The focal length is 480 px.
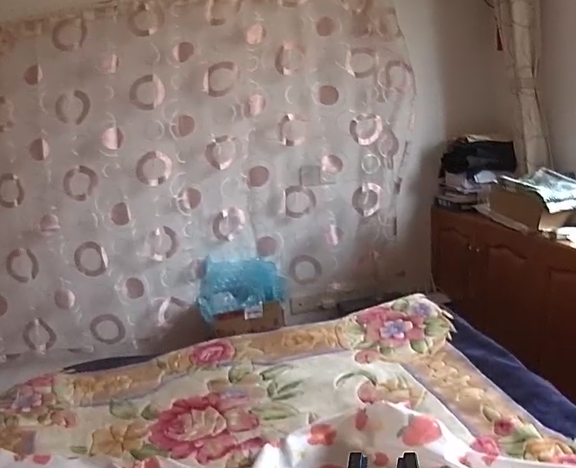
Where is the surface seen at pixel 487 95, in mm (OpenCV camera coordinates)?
(986, -771, 2260)

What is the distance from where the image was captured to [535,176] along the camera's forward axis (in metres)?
1.773

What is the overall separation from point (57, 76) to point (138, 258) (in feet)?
2.872

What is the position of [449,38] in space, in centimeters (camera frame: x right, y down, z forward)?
(74.6, -102.9, 216.6)

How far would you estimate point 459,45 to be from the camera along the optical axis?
218.4cm

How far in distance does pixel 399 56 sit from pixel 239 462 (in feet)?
6.178

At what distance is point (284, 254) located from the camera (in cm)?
216.0

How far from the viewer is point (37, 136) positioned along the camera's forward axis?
1765 millimetres

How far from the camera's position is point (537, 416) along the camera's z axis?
0.910m

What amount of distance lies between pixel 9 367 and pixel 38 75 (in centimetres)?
125.6

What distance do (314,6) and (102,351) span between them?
5.796ft

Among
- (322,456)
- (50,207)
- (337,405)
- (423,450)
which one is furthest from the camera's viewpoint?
(50,207)

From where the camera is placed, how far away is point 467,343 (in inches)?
49.83

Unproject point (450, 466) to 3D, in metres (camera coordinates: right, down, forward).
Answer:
(0.265, 0.383, 0.683)

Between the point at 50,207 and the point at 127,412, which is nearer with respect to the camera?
the point at 127,412

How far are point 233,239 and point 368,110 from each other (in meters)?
0.830

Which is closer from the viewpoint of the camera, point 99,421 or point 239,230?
point 99,421

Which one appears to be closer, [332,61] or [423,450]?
[423,450]

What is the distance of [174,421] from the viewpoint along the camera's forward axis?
1078 millimetres

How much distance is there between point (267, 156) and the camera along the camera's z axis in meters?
2.063

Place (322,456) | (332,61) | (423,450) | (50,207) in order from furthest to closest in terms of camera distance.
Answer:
(332,61) > (50,207) > (322,456) > (423,450)

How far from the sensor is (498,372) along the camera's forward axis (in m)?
1.111

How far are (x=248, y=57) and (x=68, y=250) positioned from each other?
108.7cm
